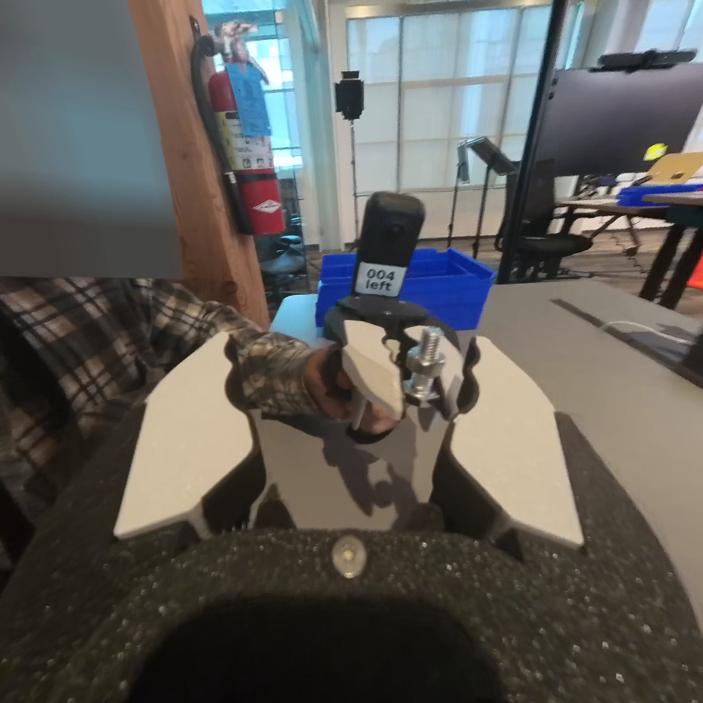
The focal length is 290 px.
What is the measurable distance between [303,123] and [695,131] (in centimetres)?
582.7

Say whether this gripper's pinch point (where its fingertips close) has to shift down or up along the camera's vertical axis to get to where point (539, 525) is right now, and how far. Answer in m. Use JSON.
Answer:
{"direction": "down", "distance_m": 0.044}

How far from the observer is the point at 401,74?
4036mm

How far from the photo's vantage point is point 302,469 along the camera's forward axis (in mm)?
286

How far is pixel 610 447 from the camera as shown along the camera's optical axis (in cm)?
29.2

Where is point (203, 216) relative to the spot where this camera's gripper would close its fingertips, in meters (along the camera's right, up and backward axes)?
(-0.324, 0.286, -0.504)

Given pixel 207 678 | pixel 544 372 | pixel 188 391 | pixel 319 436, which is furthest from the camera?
pixel 544 372

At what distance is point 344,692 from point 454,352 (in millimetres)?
163

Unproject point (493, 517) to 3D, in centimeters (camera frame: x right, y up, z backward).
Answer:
(2.9, -3.4, -6.1)

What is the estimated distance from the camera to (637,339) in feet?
1.535

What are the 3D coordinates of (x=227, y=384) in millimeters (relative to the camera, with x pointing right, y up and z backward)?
(-38, -10, -92)

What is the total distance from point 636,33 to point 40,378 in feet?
20.355

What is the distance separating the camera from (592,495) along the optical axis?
0.207ft

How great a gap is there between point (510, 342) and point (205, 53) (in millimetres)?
755

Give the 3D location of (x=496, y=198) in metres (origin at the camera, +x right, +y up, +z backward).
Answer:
(2.340, 2.470, -4.755)

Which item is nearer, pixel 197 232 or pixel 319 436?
pixel 319 436

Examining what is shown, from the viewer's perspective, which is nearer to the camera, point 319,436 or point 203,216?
point 319,436

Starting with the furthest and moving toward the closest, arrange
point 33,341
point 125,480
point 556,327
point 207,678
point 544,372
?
point 556,327 > point 544,372 > point 33,341 > point 125,480 > point 207,678

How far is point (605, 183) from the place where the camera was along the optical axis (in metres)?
3.490

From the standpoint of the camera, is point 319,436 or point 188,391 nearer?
point 188,391

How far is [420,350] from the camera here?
0.444ft

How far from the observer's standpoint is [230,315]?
395 mm

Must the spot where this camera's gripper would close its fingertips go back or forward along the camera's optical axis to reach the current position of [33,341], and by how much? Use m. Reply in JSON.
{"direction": "forward", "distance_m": 0.054}

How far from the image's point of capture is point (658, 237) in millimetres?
4628

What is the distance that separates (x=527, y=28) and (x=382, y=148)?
225.6 centimetres

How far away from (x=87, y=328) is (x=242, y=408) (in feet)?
0.547

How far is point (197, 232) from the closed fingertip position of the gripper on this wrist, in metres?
0.677
